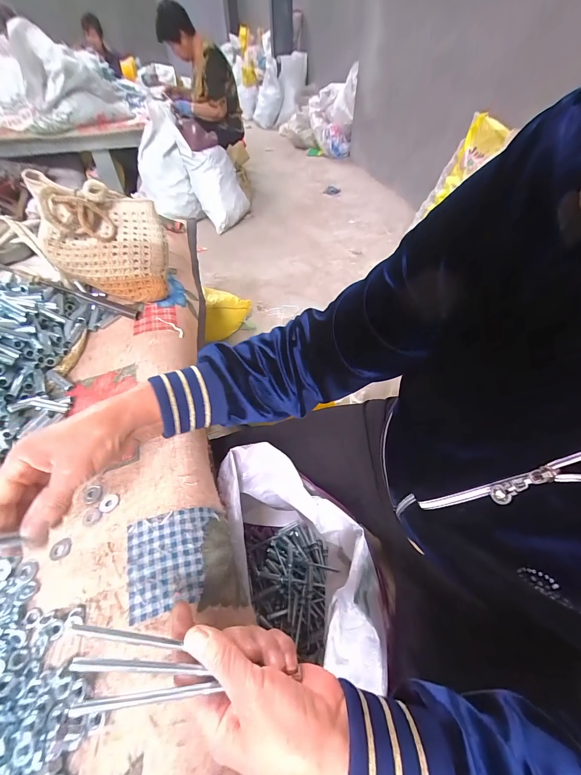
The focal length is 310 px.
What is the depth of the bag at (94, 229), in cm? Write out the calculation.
Edges: (23, 181), (167, 237)
Physical size ≈ 26.6 cm
Apparent size = √((167 - 23)² + (237 - 181)²) = 155 px
Distance from the camera = focal length · physical size / apparent size = 310 · 26.6 / 155 = 53.2 cm
